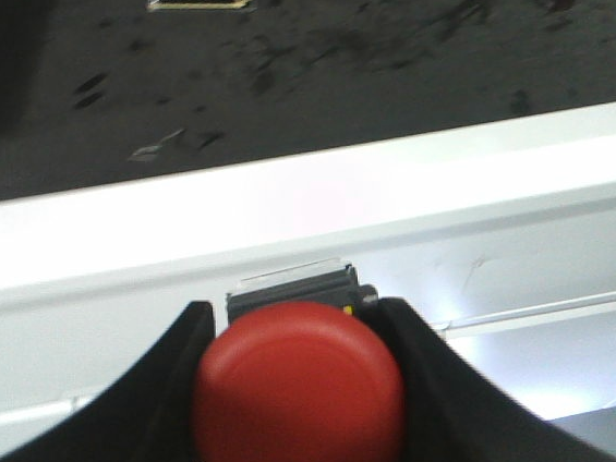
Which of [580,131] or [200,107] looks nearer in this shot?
[580,131]

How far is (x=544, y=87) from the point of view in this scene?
40.8 cm

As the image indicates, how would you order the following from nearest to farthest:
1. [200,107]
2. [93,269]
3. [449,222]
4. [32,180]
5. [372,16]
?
[93,269], [449,222], [32,180], [200,107], [372,16]

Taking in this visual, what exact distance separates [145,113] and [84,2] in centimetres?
17.3

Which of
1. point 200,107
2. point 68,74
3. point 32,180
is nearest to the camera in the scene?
point 32,180

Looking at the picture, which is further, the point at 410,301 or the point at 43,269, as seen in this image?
the point at 410,301

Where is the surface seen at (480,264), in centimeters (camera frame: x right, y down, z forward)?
(13.1, 2.5, 41.8)

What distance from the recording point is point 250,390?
0.300 feet

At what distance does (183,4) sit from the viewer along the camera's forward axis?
0.476m

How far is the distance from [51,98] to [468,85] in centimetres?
32.5

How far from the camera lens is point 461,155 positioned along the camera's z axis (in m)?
0.347

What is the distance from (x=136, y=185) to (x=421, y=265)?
207mm

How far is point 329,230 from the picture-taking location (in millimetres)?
324

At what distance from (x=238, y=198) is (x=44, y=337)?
0.173m

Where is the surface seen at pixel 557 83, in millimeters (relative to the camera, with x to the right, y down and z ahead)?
(189, -112, 410)

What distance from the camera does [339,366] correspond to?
9.2cm

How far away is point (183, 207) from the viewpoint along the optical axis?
332mm

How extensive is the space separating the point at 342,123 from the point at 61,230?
20.3 cm

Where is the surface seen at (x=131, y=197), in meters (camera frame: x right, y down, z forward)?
(-0.110, -0.021, 0.336)

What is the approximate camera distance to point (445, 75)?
1.375 ft

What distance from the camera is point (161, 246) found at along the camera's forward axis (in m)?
0.319

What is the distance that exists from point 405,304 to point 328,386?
0.103 ft

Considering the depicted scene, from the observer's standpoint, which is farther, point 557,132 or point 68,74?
point 68,74
